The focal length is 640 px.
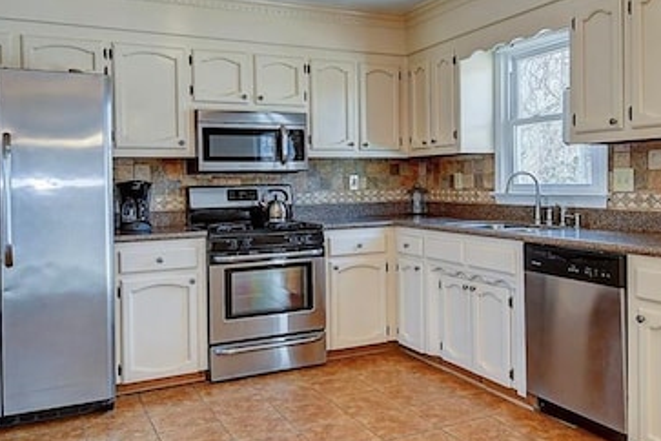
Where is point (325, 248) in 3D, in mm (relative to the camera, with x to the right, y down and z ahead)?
(-31, 179, 4173)

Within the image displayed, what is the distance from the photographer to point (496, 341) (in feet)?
11.3

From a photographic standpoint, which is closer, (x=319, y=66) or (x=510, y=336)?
(x=510, y=336)

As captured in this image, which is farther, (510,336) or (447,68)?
(447,68)

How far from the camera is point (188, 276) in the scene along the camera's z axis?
3.83 metres

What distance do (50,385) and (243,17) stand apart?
251cm

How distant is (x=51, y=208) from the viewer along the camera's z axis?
3266mm

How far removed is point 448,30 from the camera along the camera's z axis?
4.22 metres

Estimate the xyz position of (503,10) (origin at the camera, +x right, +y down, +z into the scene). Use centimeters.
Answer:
(103, -126, 368)

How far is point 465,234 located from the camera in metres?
3.64

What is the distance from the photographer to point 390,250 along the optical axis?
4.40 meters

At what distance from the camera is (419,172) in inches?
203

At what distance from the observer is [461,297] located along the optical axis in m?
3.73

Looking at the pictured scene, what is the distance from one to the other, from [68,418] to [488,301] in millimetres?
2298

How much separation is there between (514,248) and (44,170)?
2.41 metres

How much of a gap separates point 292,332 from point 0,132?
201cm

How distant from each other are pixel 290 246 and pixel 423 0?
76.7 inches

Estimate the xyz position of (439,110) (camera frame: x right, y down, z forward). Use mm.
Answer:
(771, -777, 4397)

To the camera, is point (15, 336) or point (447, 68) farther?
point (447, 68)

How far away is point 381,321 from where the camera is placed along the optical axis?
14.5 feet

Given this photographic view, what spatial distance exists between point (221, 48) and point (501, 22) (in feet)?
5.96
